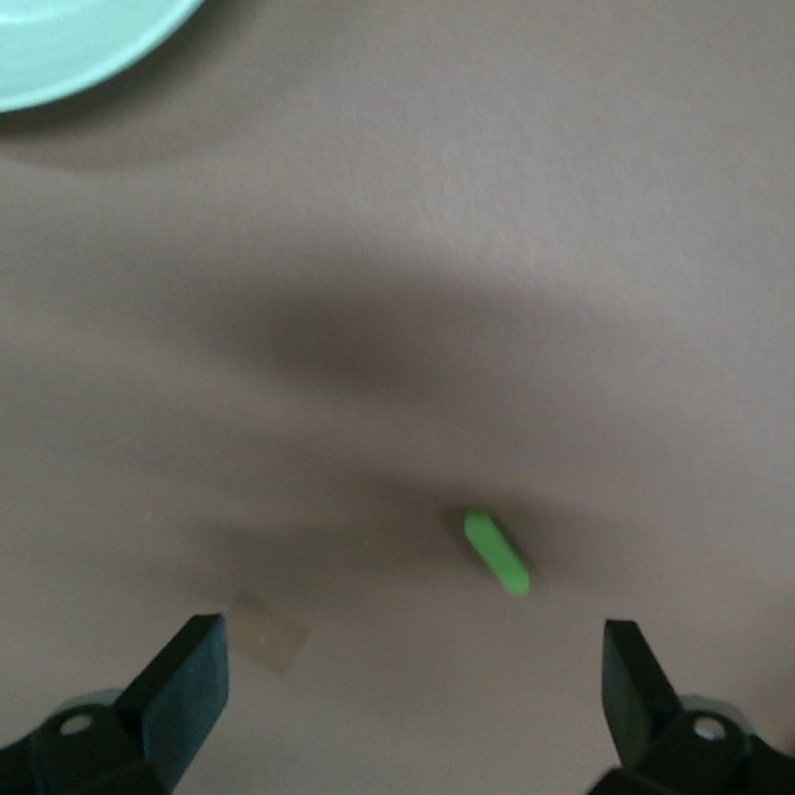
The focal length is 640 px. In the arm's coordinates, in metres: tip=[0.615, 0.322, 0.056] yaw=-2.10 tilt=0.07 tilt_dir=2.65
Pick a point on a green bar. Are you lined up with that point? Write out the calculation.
Green bar: pixel (486, 534)
Spot straight below the gripper: (430, 537)
Error right in the picture ≈ 0.019 m
Error up in the picture ≈ 0.004 m
Picture right, in the arm's axes = (cos(yaw), sin(yaw)) = (cos(-2.10), sin(-2.10)) = (-0.505, -0.863)
Picture up, in the arm's axes = (-sin(yaw), cos(yaw)) = (0.863, -0.505)
Move = error right × picture right + error up × picture up = 0.019 × (-0.505, -0.863) + 0.004 × (0.863, -0.505) = (-0.006, -0.018) m
New position = tip + move = (0.615, 0.322) + (-0.006, -0.018) = (0.609, 0.304) m
Length of the move = √((-0.006)² + (-0.018)²) = 0.019 m
Lined up (within 0.02 m)? 0.019 < 0.02, so yes
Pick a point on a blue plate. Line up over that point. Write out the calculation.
Blue plate: pixel (0, 53)
Spot straight below the gripper: (430, 537)
Error right in the picture ≈ -0.118 m
Error up in the picture ≈ 0.154 m
Picture right, in the arm's axes = (cos(yaw), sin(yaw)) = (cos(-2.10), sin(-2.10)) = (-0.505, -0.863)
Picture up, in the arm's axes = (-sin(yaw), cos(yaw)) = (0.863, -0.505)
Move = error right × picture right + error up × picture up = -0.118 × (-0.505, -0.863) + 0.154 × (0.863, -0.505) = (0.192, 0.024) m
New position = tip + move = (0.615, 0.322) + (0.192, 0.024) = (0.807, 0.346) m
Length of the move = √(0.192² + 0.024²) = 0.193 m
Lined up already (within 0.02 m)? 0.193 ≥ 0.02, so no
